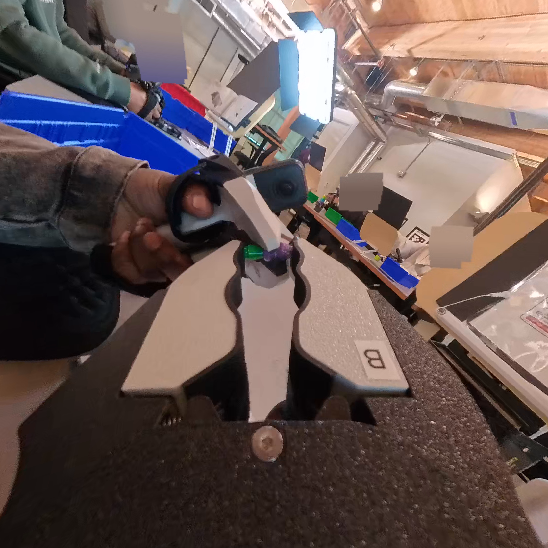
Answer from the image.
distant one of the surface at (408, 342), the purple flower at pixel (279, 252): the purple flower at pixel (279, 252)
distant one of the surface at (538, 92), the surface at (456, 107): the surface at (456, 107)
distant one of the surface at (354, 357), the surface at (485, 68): the surface at (485, 68)
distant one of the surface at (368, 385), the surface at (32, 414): the surface at (32, 414)
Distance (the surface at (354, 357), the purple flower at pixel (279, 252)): 2.6 inches
